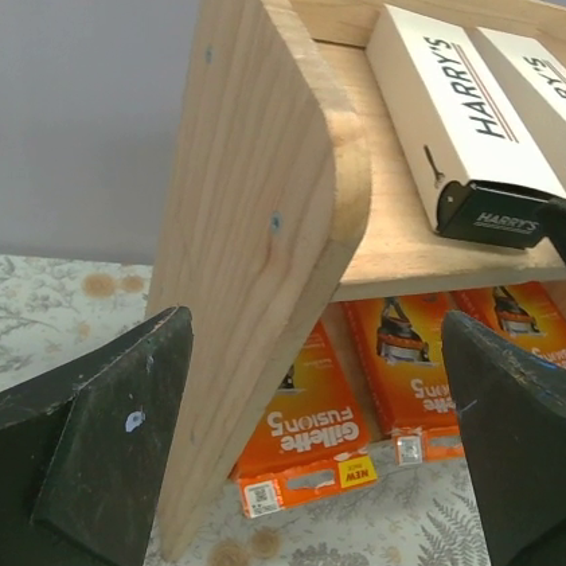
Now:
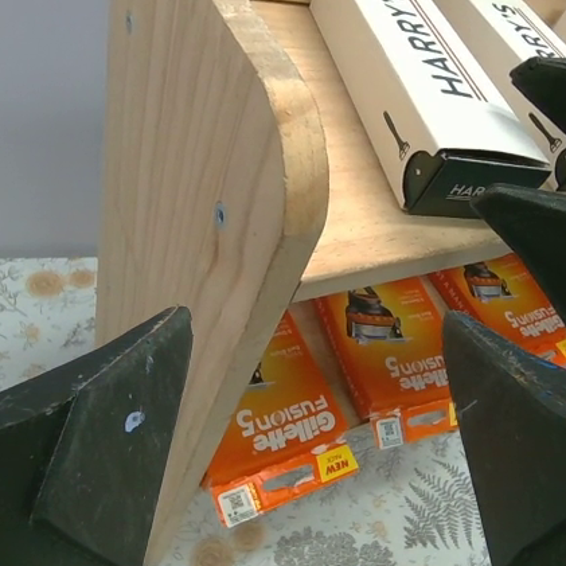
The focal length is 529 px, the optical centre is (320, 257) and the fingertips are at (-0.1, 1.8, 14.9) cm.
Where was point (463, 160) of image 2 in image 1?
[489, 191]
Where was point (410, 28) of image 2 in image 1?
[454, 74]
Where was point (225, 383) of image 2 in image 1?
[264, 373]
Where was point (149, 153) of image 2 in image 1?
[216, 169]
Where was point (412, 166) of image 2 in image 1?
[445, 193]
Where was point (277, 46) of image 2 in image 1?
[337, 83]
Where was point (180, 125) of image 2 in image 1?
[248, 145]
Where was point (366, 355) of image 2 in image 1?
[393, 375]
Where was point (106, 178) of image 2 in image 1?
[172, 189]
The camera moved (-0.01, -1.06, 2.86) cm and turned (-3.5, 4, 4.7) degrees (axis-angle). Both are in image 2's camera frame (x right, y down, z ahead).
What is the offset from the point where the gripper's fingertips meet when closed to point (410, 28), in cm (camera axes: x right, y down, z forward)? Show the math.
Match in image 1: (454, 74)
Lens distortion: small
With the camera's turn undone = (454, 74) rotated by (3.5, -4, -4.7) degrees = (401, 31)
Parallax in x = 401 − 410 = -9 px, too small to triangulate
Estimated depth ≈ 25.0 cm
Right of the camera = (x − centre x) × depth / focal length = (410 − 320) × 25.0 / 529 = 4.3 cm
Down from the camera = (y − centre y) × depth / focal length = (28 − 257) × 25.0 / 529 = -10.8 cm
Offset = (right, down, depth) − fingertips = (4.3, -10.8, 25.0) − (-0.1, 1.8, 14.9) = (4.4, -12.6, 10.1) cm
Between the fingers? no
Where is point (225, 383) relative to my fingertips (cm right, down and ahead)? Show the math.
Match in image 1: (264, 373)
Lens distortion: small
With the camera's turn undone = (264, 373) rotated by (3.5, -4, -4.7) degrees = (236, 346)
Parallax in y = 346 − 383 = -37 px
Pixels from centre = 346 − 257 = 89 px
Depth = (focal length × move down − pixels from centre × move ahead) / parallax = (529 × (-1.06) − 89 × 2.86) / (-37) = (-560.74 − 254.54) / (-37) = -815.28 / (-37) = 22.0 cm
Right of the camera = (x − centre x) × depth / focal length = (225 − 320) × 22.0 / 529 = -4.0 cm
Down from the camera = (y − centre y) × depth / focal length = (383 − 257) × 22.0 / 529 = 5.2 cm
Offset = (right, down, depth) − fingertips = (-4.0, 5.2, 22.0) − (-0.1, 1.8, 14.9) = (-3.9, 3.4, 7.1) cm
Between the fingers? no
